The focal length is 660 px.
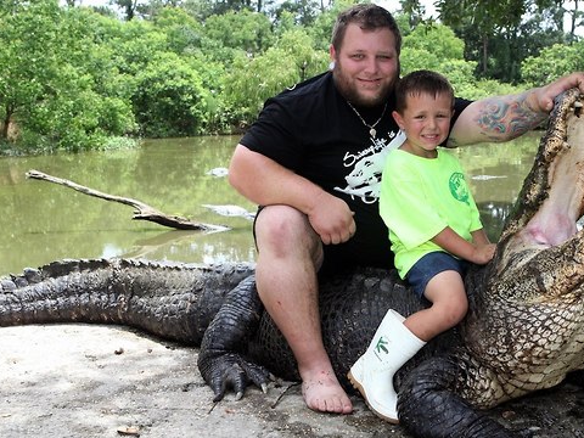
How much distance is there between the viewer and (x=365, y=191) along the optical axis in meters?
3.18

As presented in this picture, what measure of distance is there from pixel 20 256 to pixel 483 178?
10.9 metres

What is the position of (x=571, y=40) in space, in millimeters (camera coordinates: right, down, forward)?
(19970, -12756, 46568)

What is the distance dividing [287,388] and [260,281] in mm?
531

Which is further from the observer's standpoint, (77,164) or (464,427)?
(77,164)

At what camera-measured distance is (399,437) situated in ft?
8.49

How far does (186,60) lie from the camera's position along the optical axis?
34694 mm

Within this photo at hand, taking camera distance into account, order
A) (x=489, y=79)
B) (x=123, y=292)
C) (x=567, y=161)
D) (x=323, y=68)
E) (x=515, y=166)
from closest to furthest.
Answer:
(x=567, y=161) → (x=123, y=292) → (x=515, y=166) → (x=323, y=68) → (x=489, y=79)

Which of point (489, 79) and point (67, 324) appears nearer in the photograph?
point (67, 324)

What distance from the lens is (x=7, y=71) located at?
902 inches

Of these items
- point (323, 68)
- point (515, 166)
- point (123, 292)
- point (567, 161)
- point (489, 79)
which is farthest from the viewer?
point (489, 79)

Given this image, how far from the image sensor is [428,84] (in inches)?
112

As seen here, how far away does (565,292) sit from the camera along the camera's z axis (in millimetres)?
2371

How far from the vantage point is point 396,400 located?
272cm

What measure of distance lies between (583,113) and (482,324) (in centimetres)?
91

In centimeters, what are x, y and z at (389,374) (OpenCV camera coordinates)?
(41, 65, 275)

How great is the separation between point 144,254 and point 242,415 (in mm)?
6457

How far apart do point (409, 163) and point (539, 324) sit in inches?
33.3

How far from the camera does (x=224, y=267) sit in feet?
12.9

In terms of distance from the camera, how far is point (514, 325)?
2.53 meters

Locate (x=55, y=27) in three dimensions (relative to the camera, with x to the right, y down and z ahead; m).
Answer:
(-8.24, -6.68, 23.51)

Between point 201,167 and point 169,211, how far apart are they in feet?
22.7

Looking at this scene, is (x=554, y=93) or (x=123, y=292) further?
(x=123, y=292)
